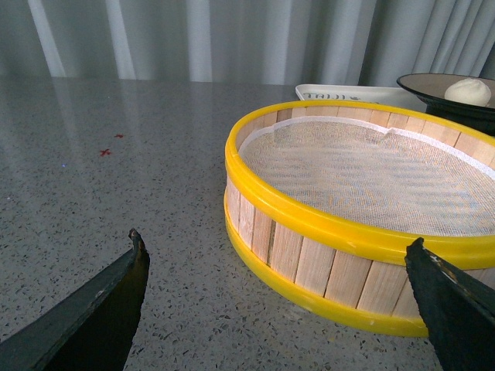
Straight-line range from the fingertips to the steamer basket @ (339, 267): 7.2 centimeters.
